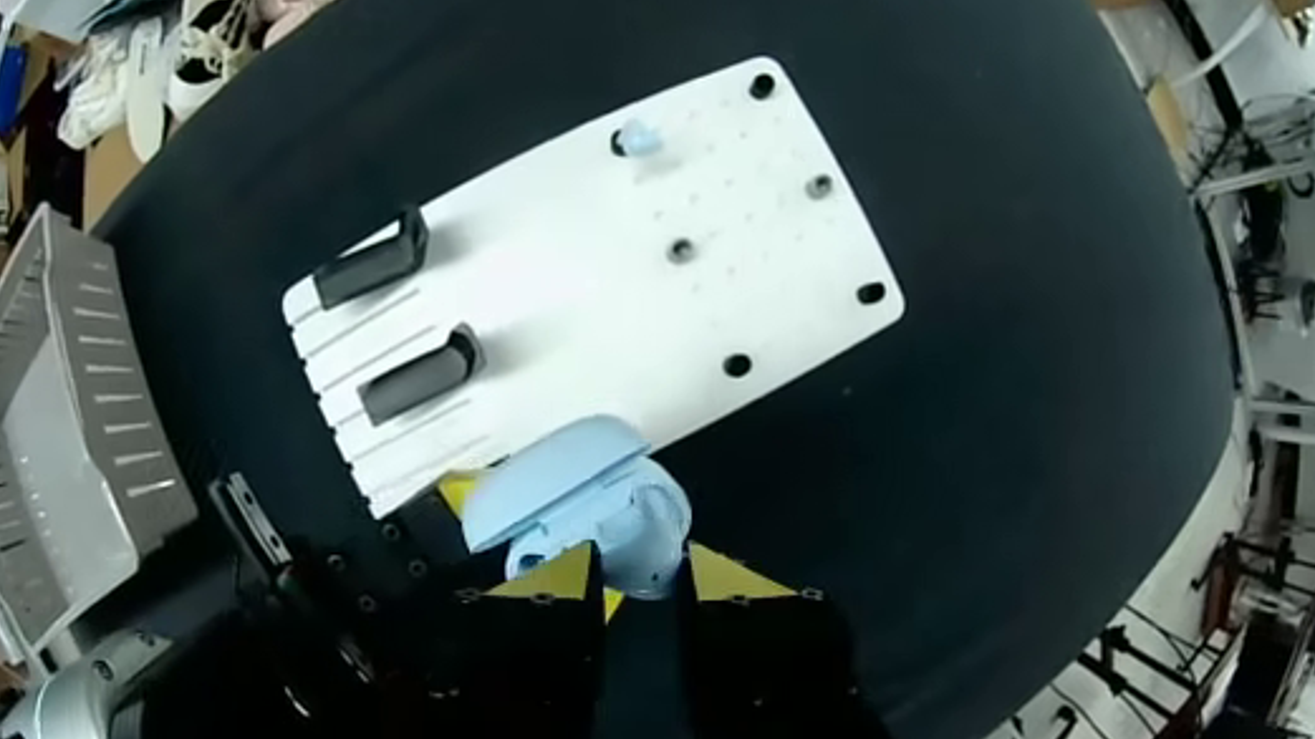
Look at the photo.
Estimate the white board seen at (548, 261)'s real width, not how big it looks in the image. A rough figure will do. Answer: about 16 centimeters
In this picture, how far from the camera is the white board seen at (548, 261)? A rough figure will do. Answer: about 25 centimeters
